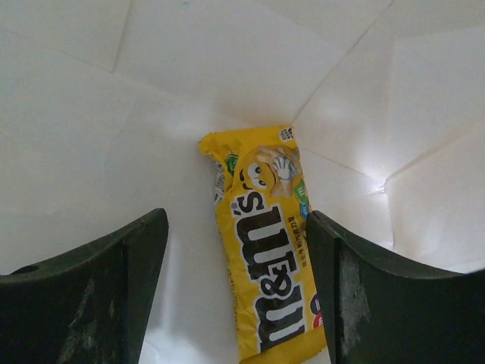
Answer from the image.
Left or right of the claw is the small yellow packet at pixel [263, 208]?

I'm going with right.

